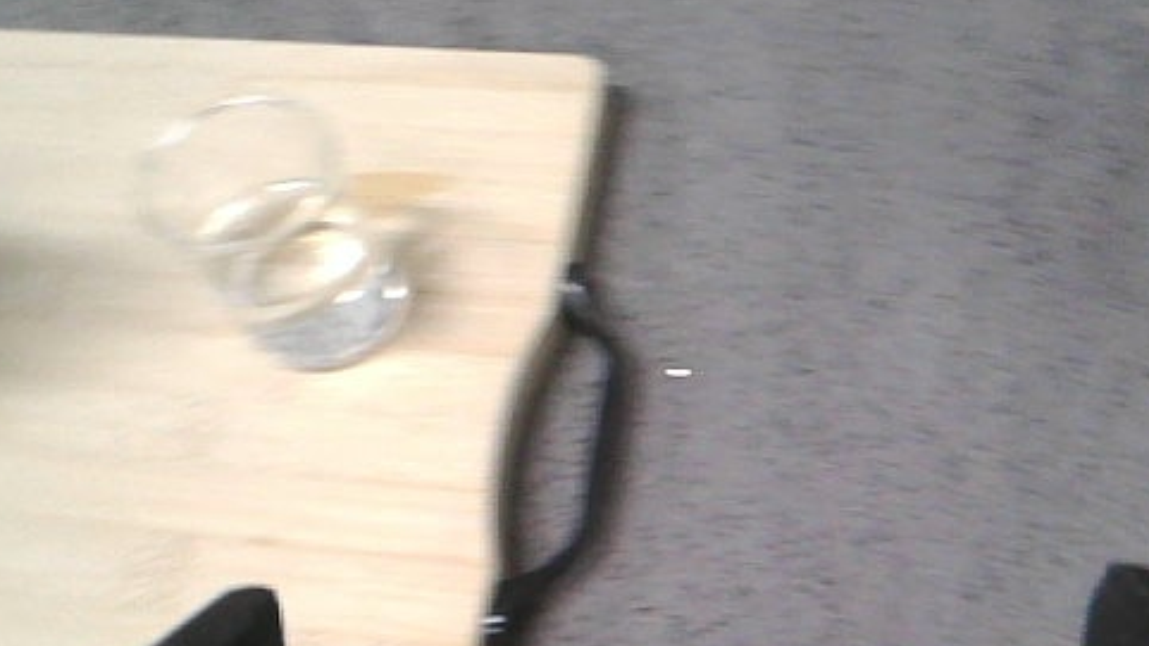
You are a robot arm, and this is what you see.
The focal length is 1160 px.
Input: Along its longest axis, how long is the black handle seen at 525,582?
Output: Around 9.8 centimeters
